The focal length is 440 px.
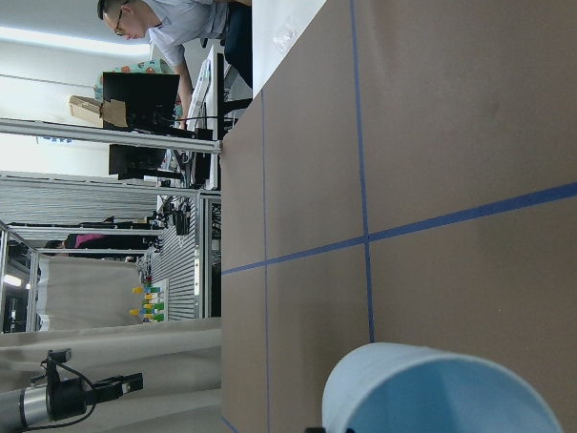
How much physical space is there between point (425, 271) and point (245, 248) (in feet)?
2.209

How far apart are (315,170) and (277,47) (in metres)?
0.582

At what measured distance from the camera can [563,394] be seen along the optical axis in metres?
0.320

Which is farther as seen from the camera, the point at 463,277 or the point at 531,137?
the point at 463,277

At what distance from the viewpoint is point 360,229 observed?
0.590m

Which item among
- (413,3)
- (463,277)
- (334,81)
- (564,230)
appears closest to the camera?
(564,230)

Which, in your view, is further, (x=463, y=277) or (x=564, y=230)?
(x=463, y=277)

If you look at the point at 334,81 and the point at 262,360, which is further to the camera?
the point at 262,360

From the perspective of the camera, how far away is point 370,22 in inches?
23.10

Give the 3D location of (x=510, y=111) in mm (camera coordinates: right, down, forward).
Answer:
(189, -90, 373)

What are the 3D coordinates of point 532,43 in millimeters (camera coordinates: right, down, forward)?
(199, -141, 355)

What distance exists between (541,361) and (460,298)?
93 mm

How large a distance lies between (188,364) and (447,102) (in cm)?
138.9

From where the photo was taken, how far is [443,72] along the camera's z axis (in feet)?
1.483

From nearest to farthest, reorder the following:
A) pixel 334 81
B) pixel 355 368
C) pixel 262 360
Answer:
1. pixel 355 368
2. pixel 334 81
3. pixel 262 360

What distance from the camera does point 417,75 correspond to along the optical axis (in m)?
0.491

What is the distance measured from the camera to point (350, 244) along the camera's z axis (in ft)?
2.009

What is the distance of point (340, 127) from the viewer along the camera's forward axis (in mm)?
653

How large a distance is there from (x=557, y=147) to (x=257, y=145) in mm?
759

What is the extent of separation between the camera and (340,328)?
2.077ft

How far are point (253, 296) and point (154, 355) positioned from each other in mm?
699

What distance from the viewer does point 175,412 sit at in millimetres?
1515

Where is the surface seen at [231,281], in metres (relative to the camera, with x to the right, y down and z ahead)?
(-0.156, 0.178, 1.201)
